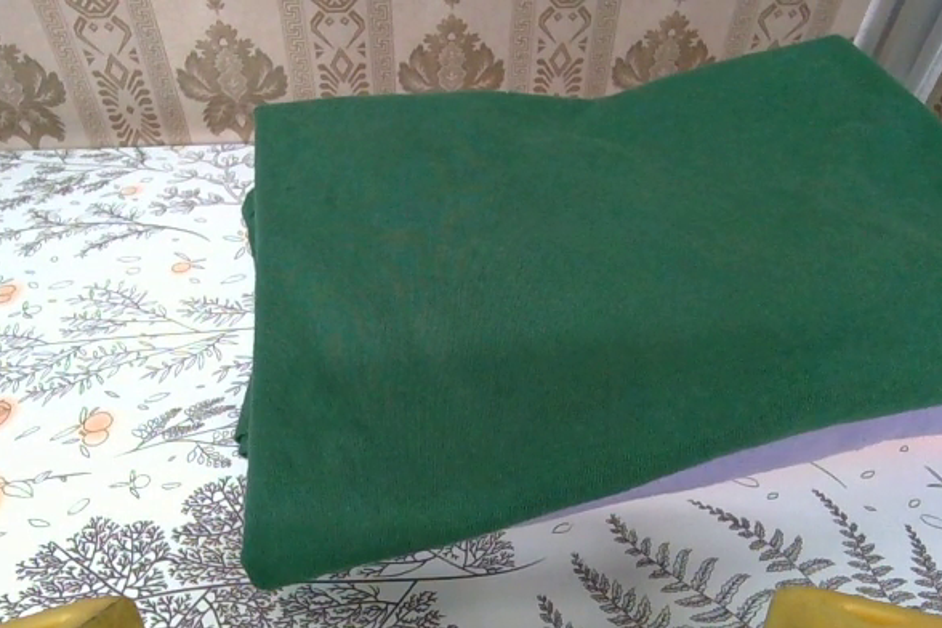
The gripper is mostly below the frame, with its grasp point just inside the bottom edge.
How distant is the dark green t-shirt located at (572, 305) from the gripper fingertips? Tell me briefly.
Distance is 133 mm.
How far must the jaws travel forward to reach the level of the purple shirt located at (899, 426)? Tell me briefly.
91 mm forward.
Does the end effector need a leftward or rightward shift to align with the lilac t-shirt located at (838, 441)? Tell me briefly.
Going by the photo, right.
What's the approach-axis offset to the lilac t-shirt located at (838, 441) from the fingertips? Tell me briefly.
The lilac t-shirt located at (838, 441) is 90 mm ahead.
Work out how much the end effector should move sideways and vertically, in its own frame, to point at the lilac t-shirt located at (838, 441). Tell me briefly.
You'd move 116 mm right and 22 mm down.
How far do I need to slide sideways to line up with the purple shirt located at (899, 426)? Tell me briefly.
Something like 134 mm right.
